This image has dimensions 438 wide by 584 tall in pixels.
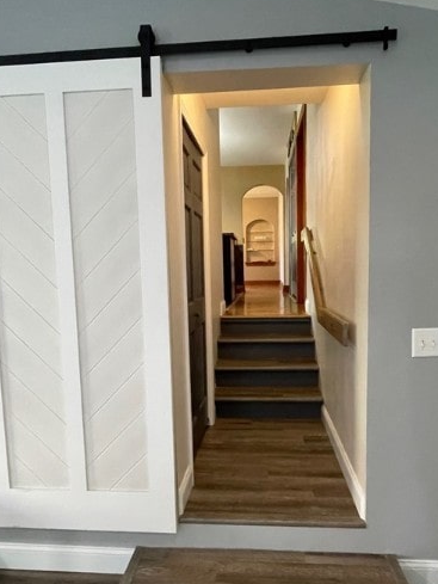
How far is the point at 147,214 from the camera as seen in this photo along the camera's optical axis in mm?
1803

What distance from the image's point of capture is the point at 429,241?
171cm

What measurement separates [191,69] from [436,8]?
3.44ft

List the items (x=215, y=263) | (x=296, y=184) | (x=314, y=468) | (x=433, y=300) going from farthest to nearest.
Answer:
(x=296, y=184) > (x=215, y=263) > (x=314, y=468) > (x=433, y=300)

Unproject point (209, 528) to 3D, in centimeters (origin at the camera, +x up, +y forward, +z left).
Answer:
(-114, 188, 4)

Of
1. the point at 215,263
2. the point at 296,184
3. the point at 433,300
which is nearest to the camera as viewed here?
the point at 433,300

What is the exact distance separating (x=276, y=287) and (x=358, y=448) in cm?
681

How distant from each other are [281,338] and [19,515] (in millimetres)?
2458

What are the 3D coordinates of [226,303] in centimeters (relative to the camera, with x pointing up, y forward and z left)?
(-16, 488, -10)

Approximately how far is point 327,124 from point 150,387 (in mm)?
2251

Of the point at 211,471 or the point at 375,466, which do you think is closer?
the point at 375,466

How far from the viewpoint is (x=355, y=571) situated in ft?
5.57

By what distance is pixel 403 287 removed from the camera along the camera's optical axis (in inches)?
68.2

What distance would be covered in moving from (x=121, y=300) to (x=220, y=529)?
1194 mm

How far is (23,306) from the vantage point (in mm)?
1919

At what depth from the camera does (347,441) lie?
221cm

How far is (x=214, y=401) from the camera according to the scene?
3.15 metres

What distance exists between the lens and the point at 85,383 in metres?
1.90

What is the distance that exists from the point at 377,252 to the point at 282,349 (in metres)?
2.10

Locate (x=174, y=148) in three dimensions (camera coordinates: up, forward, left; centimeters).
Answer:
(72, 206, 22)

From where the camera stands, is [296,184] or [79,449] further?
[296,184]

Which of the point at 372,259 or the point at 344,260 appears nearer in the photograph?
the point at 372,259

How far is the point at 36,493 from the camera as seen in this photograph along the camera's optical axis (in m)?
1.95
